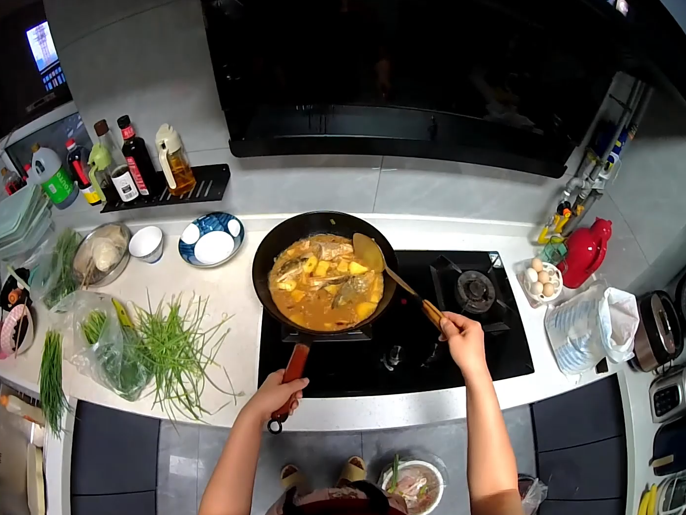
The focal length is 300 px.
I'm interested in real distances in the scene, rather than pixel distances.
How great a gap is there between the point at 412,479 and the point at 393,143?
1215 mm

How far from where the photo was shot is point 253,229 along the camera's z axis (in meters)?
0.947

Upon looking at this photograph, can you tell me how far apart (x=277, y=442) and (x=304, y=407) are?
790 millimetres

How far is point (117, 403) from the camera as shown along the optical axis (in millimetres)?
560

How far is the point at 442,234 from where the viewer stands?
3.137ft

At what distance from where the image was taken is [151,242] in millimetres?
776

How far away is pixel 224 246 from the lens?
2.811ft

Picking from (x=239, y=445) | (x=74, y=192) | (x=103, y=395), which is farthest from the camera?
(x=74, y=192)

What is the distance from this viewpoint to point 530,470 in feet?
3.504

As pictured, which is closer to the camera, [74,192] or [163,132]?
[163,132]

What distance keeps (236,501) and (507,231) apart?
3.753 ft

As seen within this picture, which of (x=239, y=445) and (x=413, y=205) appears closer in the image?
(x=239, y=445)

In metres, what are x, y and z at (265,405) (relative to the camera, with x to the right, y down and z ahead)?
(-0.120, 0.237, 0.431)

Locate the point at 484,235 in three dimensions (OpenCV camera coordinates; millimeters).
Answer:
(500, -80, 988)

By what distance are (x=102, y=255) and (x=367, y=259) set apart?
0.864 m

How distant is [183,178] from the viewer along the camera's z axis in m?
0.706

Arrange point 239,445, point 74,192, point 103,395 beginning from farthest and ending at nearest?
point 74,192
point 103,395
point 239,445

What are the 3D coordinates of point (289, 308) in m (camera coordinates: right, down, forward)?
(-0.121, 0.115, 0.674)

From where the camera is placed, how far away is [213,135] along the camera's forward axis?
0.676 metres

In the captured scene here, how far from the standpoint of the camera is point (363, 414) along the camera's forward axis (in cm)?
63.7

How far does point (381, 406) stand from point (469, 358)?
31.5cm

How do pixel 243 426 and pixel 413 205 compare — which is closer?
pixel 243 426

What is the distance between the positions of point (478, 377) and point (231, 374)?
55.6 cm
